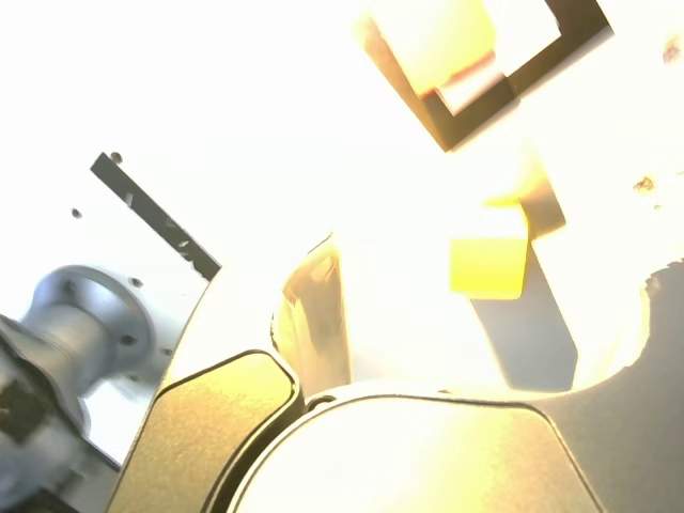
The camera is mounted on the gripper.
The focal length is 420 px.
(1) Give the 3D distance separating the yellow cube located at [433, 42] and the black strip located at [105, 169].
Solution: That's roughly 229 millimeters.
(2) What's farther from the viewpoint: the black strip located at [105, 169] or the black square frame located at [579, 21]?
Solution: It would be the black strip.
